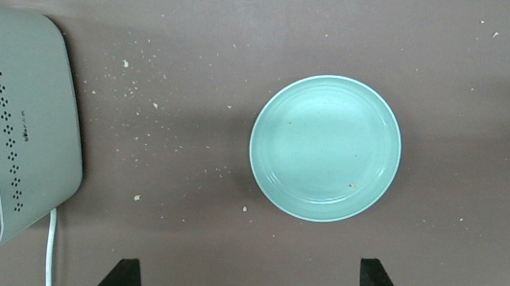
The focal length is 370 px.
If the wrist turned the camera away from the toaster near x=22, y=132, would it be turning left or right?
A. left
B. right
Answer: B.
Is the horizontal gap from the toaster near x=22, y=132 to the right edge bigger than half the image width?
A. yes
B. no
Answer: A.
